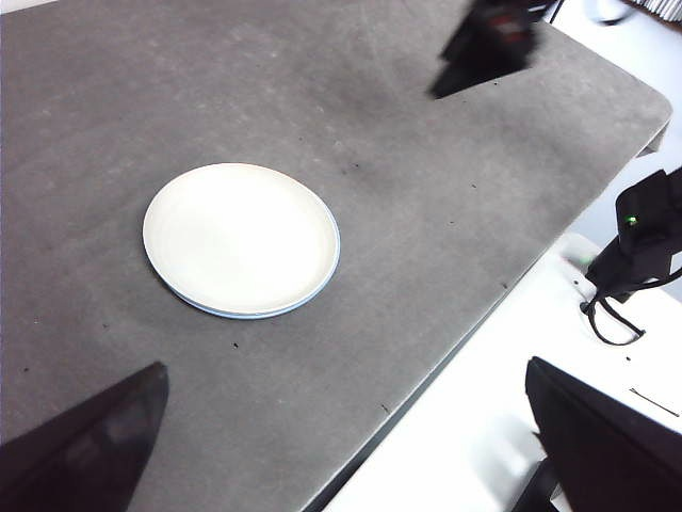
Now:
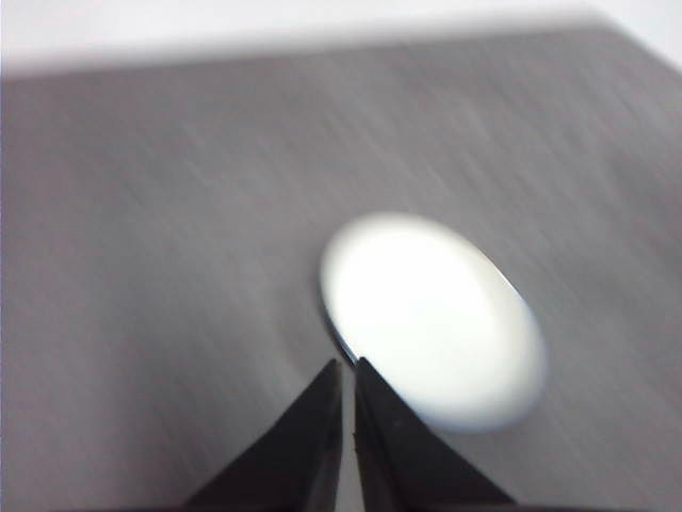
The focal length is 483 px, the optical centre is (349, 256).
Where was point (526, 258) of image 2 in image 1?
[335, 172]
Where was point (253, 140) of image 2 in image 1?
[36, 112]
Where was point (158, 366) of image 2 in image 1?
[1, 365]
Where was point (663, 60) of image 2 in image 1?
out of view
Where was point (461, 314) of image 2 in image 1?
[284, 236]
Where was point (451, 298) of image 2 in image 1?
[273, 225]
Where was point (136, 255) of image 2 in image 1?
out of view
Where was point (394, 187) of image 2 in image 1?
[201, 130]
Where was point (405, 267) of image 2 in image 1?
[225, 207]
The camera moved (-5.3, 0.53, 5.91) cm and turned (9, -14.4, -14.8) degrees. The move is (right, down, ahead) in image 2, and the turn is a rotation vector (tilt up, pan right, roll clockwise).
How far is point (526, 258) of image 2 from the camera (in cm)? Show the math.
In image 1: (335, 172)
Lens distortion: small
With the camera's turn undone = (335, 172) rotated by (-9, 14.4, 14.8) degrees = (469, 262)
Disparity in x = 469 - 526 = -57 px
Pixels from centre = 469 - 349 = 120 px
Depth = (focal length * move right - pixels from centre * move ahead) / disparity = (483 * (-5.3) - 120 * 5.91) / (-57) = (-2559.9 - 709.2) / (-57) = -3269.1 / (-57) = 57.4 cm
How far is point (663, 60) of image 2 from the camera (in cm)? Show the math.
In image 1: out of view, so can't triangulate
Depth by eye ~ 100.3 cm
